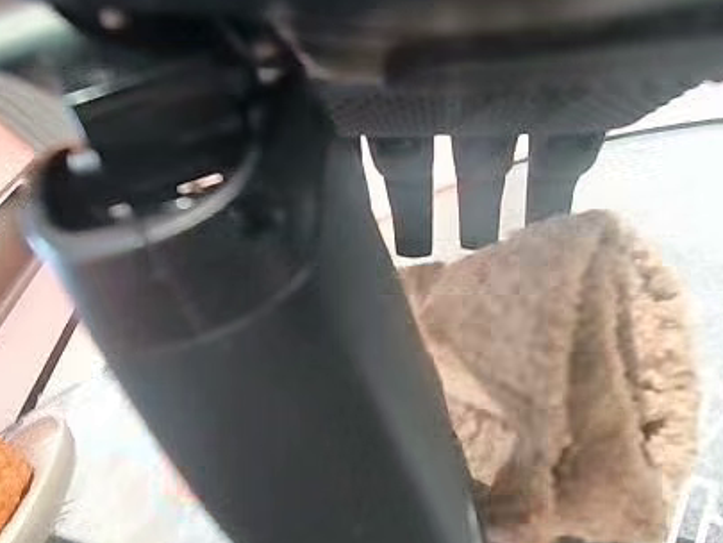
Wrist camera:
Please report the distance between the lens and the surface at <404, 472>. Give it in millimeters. 73 millimeters
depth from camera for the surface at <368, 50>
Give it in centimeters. 5.3 centimeters
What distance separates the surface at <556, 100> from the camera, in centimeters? 6.2 centimeters
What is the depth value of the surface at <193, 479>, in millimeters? 70 millimeters
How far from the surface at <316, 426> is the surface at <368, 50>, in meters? 0.043 meters
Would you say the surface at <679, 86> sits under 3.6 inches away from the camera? yep
